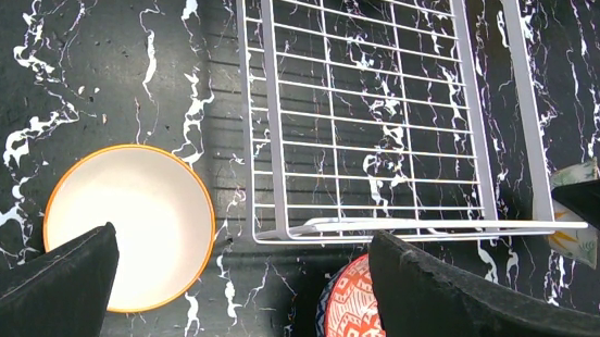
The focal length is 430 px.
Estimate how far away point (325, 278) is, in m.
0.391
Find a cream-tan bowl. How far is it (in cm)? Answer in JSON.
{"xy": [139, 188], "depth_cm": 31.3}
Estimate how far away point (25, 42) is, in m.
0.325
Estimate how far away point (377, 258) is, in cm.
13.7
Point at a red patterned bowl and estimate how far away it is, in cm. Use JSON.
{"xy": [354, 336], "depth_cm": 38.0}
